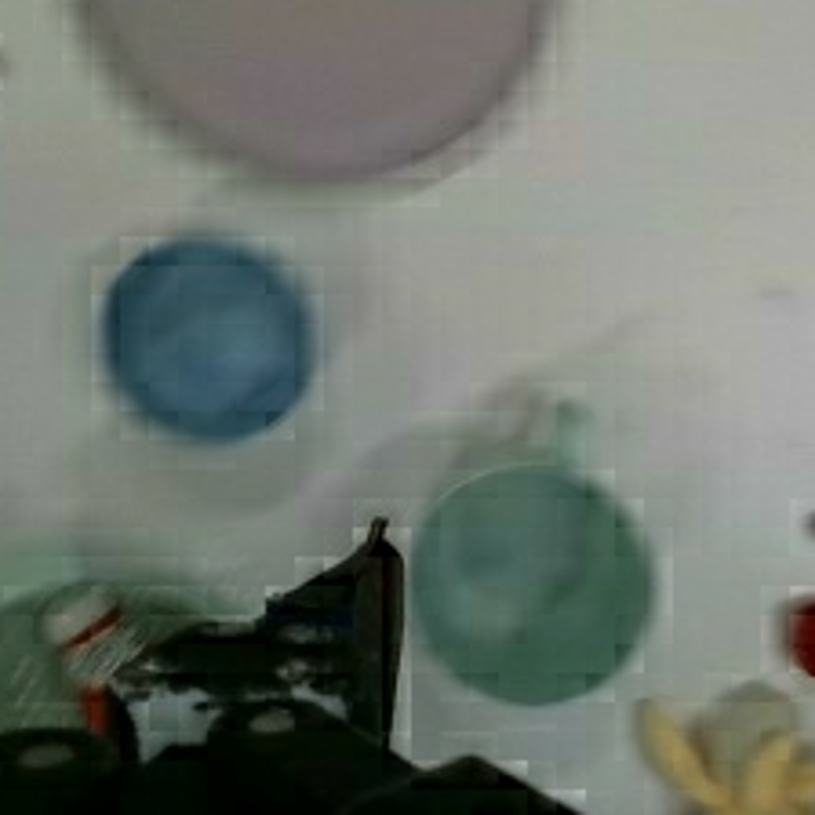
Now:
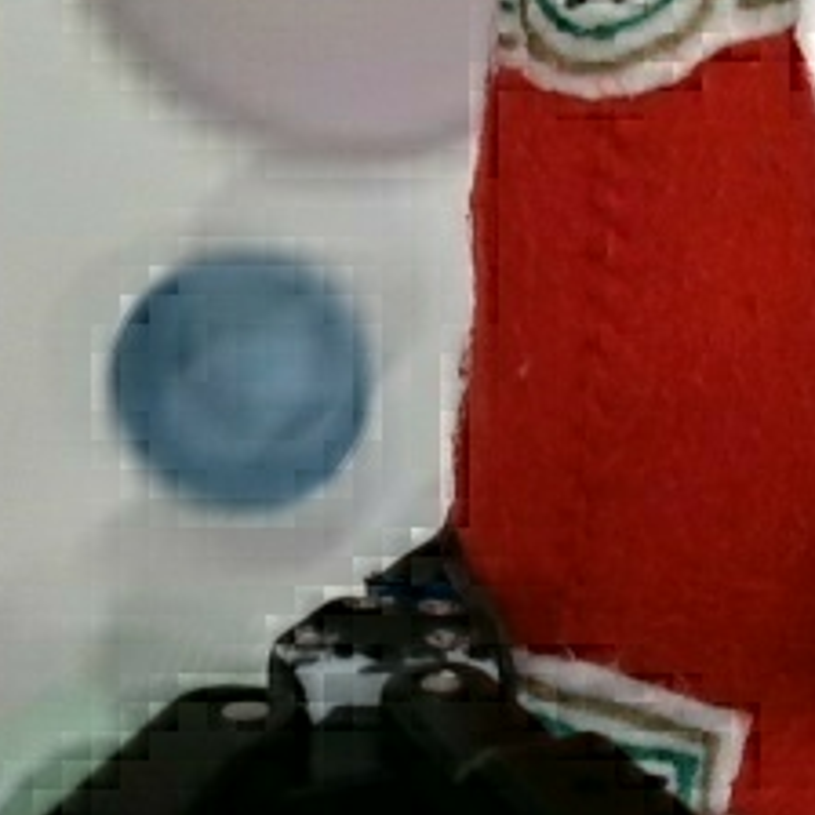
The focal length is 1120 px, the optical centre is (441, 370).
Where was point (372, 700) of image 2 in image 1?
on the gripper
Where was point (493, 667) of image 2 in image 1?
on the gripper
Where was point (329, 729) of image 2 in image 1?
on the gripper
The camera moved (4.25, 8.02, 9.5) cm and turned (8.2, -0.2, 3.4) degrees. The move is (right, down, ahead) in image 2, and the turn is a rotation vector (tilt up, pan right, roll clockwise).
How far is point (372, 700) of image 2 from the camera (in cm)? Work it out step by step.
Same point in image 1: it moves with the camera, so can't triangulate
Depth ~ 11.0 cm
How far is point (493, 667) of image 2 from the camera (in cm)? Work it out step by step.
Same point in image 1: it moves with the camera, so can't triangulate
Depth ~ 11.4 cm
